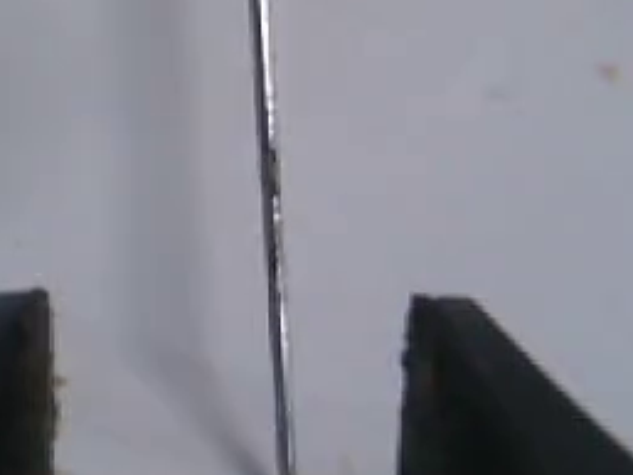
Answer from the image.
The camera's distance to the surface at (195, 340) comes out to 0.18 metres.
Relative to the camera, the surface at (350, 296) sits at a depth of 0.18 metres.
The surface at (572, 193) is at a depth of 0.17 metres.
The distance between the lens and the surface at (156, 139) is 0.16 metres.
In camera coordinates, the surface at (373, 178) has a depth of 0.17 metres.
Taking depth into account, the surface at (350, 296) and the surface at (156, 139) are 0.04 metres apart.
